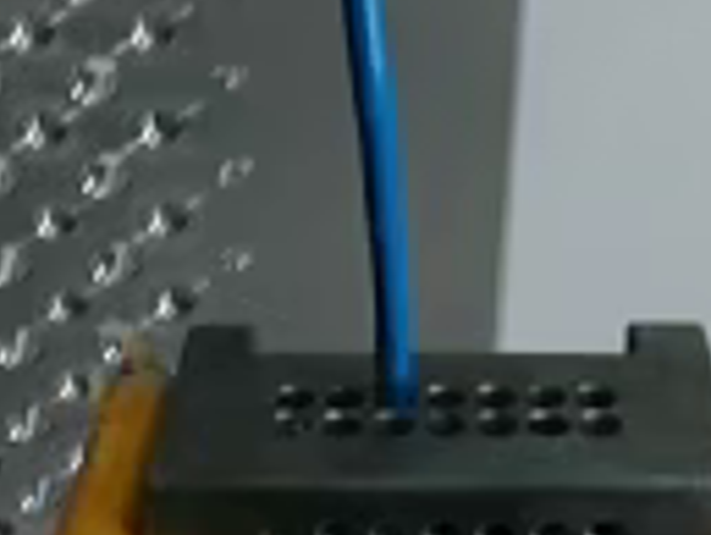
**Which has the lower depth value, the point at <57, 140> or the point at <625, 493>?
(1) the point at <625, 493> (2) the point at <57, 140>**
1

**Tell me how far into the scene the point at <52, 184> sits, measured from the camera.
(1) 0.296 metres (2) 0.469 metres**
1

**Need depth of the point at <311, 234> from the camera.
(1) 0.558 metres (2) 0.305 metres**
2

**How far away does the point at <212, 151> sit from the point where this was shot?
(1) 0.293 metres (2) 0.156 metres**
1

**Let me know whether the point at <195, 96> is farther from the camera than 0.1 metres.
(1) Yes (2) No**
1

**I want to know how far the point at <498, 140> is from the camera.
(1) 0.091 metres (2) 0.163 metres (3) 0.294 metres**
3

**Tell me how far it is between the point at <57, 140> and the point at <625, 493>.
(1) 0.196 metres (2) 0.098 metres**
1

